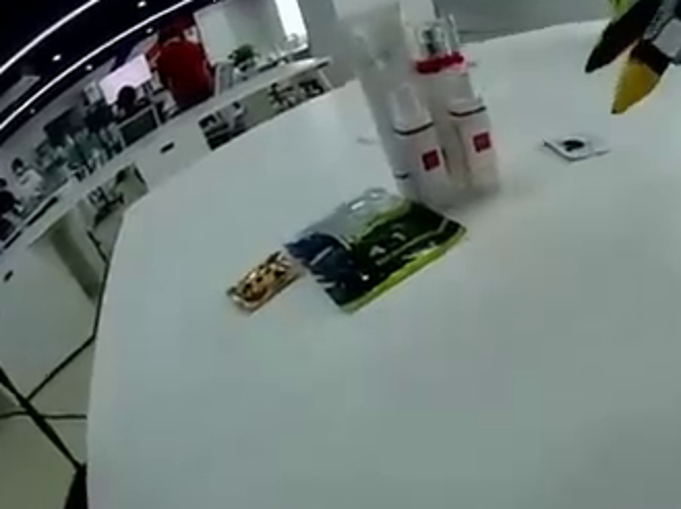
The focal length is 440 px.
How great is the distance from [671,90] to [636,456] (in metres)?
0.606

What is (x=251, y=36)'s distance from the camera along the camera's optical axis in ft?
17.529

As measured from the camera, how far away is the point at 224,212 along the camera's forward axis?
1.901 feet

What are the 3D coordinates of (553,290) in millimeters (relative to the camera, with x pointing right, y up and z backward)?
(127, -20, -240)

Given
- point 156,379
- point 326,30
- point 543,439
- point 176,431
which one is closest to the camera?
point 543,439

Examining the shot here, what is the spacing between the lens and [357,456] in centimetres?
19.9

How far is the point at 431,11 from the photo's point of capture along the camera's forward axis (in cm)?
257.3

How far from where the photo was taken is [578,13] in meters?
2.164

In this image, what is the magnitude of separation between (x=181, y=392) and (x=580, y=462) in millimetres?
267

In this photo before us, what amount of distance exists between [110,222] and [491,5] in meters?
3.871

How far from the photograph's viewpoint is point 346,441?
0.685 feet

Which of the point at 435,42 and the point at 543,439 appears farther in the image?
the point at 435,42

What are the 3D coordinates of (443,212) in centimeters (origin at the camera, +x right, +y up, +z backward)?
(8.6, 3.7, -36.2)

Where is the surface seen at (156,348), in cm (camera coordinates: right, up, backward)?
(-16.9, -7.4, -36.3)

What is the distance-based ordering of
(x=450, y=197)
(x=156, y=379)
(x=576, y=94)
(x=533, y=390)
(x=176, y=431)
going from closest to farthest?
1. (x=533, y=390)
2. (x=176, y=431)
3. (x=156, y=379)
4. (x=450, y=197)
5. (x=576, y=94)

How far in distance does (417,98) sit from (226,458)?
11.55 inches

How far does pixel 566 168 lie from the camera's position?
361 mm

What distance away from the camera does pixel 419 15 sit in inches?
100.71

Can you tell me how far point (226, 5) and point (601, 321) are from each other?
246.60 inches

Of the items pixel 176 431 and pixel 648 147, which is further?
pixel 648 147

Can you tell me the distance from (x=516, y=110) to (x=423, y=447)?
489 millimetres

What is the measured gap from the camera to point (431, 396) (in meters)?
0.212

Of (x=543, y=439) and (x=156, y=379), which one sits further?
(x=156, y=379)
